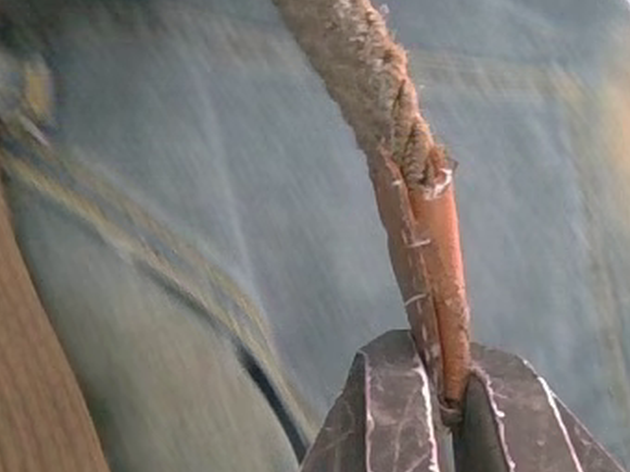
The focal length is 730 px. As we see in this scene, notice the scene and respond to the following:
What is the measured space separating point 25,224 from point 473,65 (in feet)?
0.52

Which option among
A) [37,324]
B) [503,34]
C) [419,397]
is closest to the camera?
[419,397]

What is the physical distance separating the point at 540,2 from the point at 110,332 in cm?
19.9

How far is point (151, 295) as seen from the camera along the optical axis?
0.17 meters

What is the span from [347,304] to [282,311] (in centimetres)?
2.1

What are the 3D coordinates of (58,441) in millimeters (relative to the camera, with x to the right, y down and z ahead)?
(-51, 42, 150)

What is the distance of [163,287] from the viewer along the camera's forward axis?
0.555 ft

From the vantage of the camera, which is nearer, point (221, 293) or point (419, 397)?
point (419, 397)

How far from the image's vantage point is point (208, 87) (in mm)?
195

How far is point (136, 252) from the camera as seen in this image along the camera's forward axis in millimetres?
168

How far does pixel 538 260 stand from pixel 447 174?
0.18 metres

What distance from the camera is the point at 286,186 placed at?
0.20m

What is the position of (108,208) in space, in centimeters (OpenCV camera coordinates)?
(-4.6, -0.6, 16.8)

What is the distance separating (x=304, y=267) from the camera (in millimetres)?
201

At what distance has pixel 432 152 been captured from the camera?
8.0 cm

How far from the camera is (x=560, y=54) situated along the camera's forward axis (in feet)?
0.90

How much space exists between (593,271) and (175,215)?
163 millimetres

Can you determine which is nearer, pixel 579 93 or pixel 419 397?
pixel 419 397

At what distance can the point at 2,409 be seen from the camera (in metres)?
0.15

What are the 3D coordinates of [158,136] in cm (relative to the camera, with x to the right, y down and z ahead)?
(-3.8, -2.4, 18.4)

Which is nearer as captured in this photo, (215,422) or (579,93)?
(215,422)

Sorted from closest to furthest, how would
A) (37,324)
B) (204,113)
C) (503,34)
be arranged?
(37,324) → (204,113) → (503,34)

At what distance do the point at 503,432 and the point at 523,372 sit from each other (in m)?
0.01
